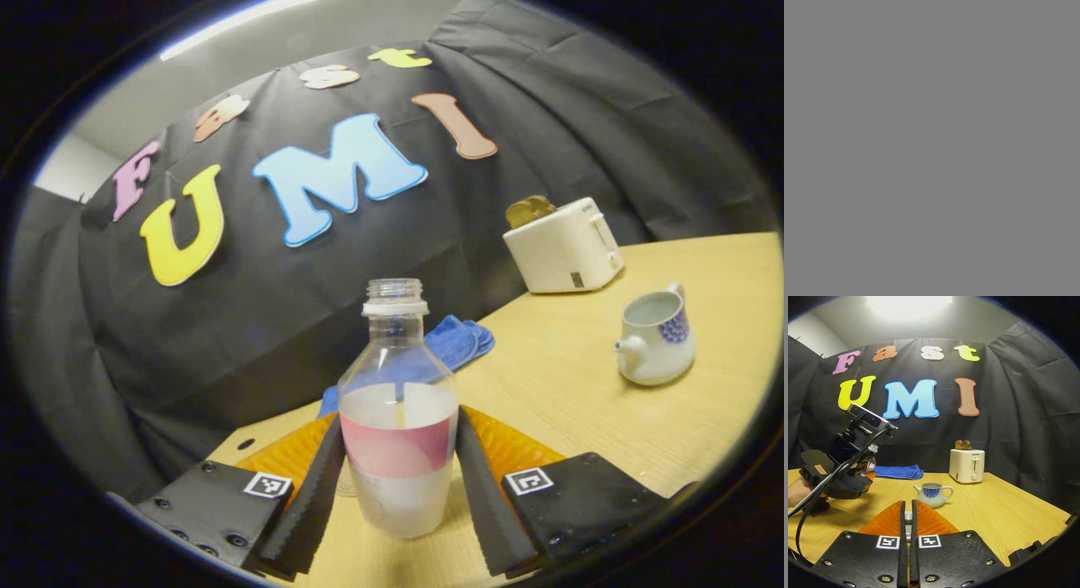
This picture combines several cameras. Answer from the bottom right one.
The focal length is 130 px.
Along the camera's viewing axis, the point at column 864, row 371 is 782 millimetres out.
From the viewpoint of this photo, the point at column 946, row 386 is 794 millimetres away.
Between the point at column 897, row 359 and the point at column 970, row 501, the nearer to the camera turns out to be the point at column 970, row 501.
From where the picture was taken, the point at column 998, row 389 is about 808 millimetres away.
The range from the camera to the point at column 865, row 389 is 755 millimetres.
The distance of the point at column 970, row 501 from the point at column 998, row 389 is about 873 millimetres.
From the lens, the point at column 827, row 432 is about 677 millimetres away.
